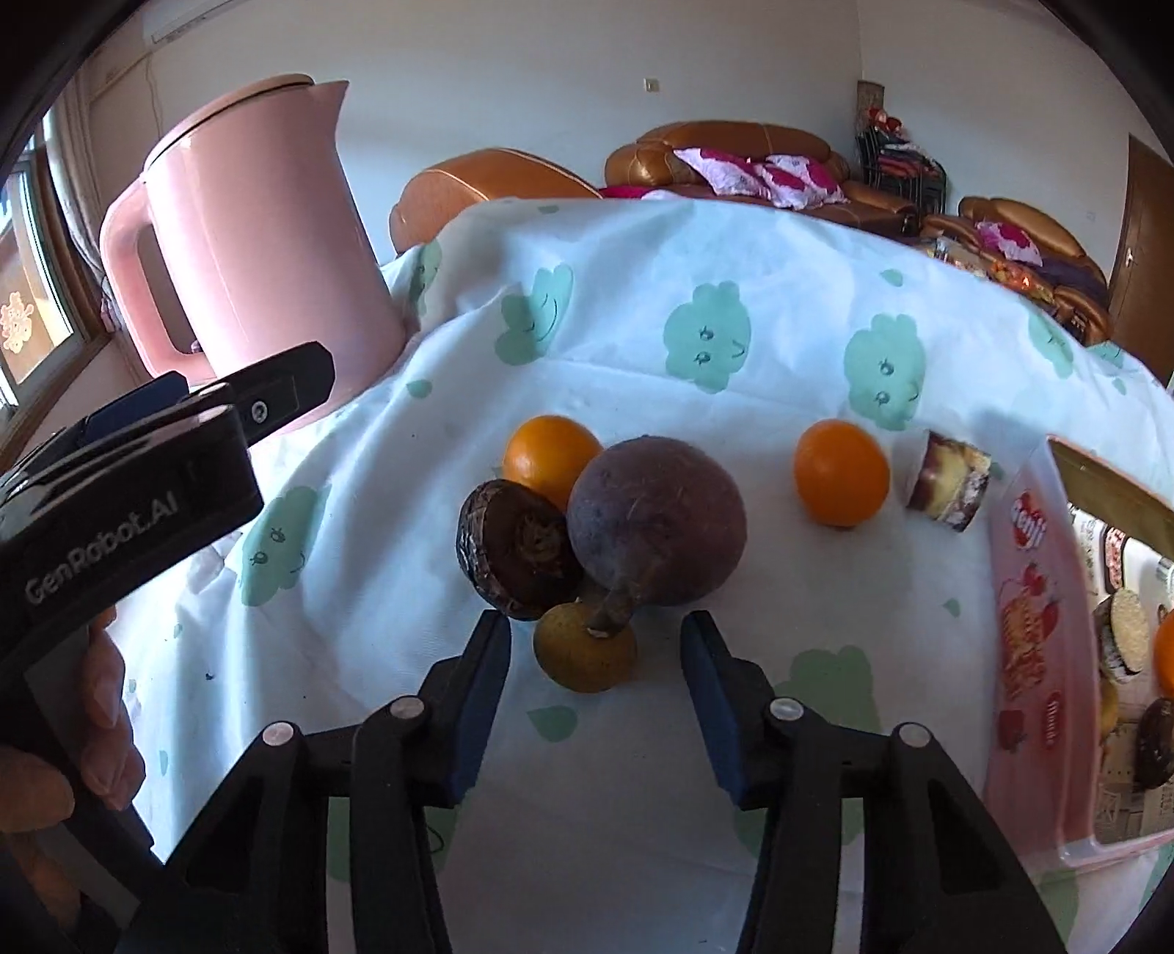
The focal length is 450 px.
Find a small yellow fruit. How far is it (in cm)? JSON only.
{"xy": [585, 654], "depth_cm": 10.7}
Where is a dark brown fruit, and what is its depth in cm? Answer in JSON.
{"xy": [518, 547], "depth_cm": 12.6}
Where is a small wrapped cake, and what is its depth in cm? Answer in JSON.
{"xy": [949, 481], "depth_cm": 12.3}
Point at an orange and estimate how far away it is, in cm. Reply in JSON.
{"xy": [551, 456], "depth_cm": 14.7}
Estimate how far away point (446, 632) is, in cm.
13.7
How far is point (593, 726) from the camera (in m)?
0.114
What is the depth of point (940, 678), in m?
0.104
